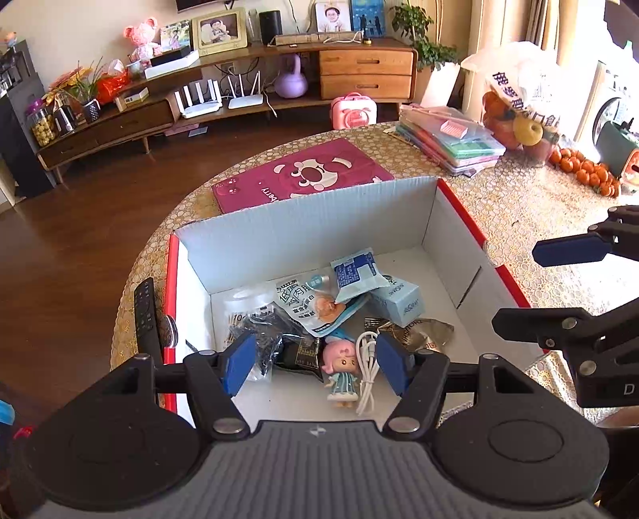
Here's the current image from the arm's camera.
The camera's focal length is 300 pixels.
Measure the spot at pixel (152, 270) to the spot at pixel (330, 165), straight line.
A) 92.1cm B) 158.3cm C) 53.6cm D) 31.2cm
D)
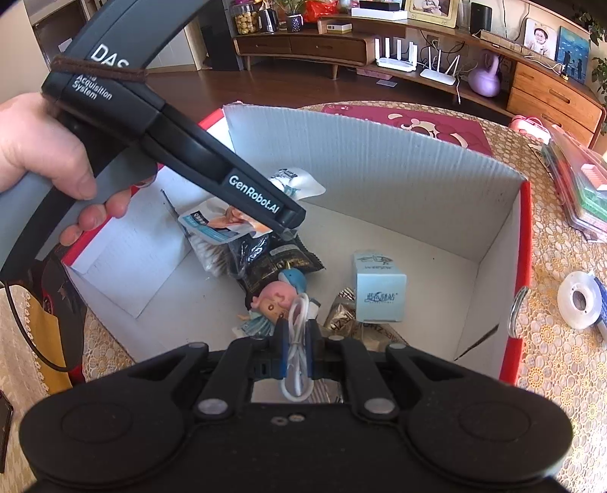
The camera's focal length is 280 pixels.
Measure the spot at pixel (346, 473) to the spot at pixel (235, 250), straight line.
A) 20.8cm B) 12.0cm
A)
